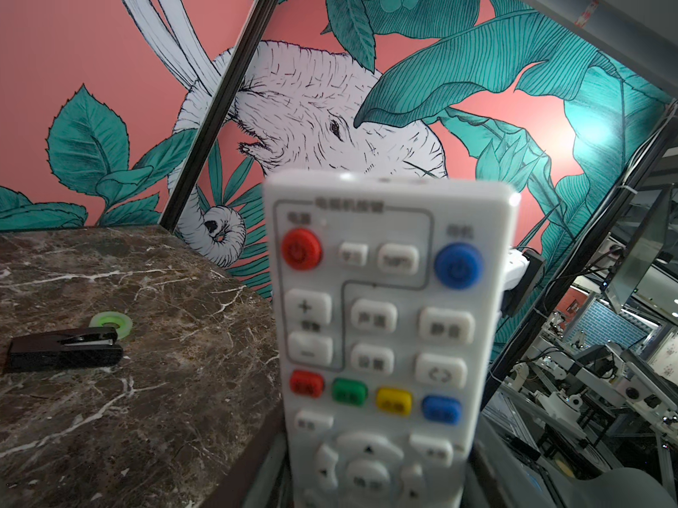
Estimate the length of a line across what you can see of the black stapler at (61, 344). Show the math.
Real size ≈ 4.8 cm
Edge pixels: (60, 330), (64, 369)
Apparent size = √((64 − 60)² + (369 − 330)²) = 39 px
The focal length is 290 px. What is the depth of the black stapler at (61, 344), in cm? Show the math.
Distance = focal length × real size ÷ apparent size = 290 × 4.8 ÷ 39 = 35.7 cm
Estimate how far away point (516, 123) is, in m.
0.72
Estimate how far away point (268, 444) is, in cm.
7.3
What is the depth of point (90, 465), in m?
0.31
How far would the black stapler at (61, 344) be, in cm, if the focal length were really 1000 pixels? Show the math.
Distance = focal length × real size ÷ apparent size = 1000 × 4.8 ÷ 39 = 123.1 cm
